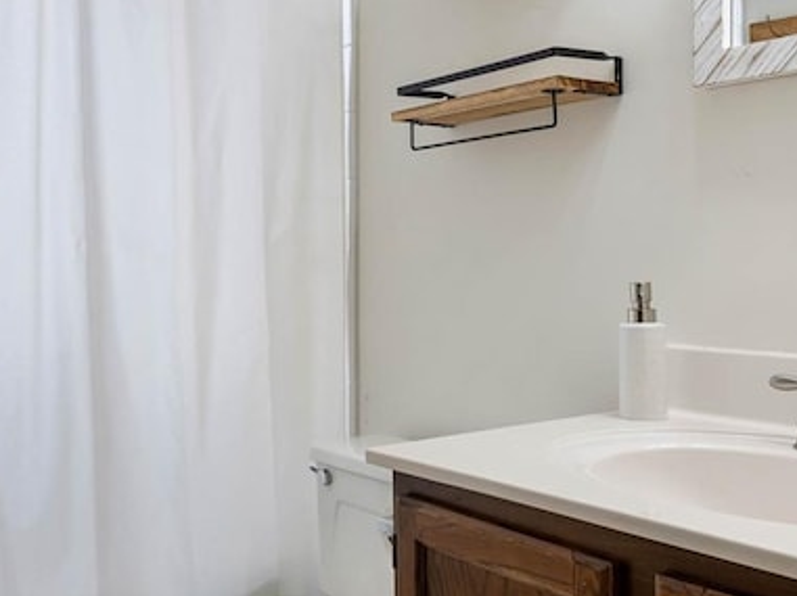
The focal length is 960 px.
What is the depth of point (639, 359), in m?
1.462
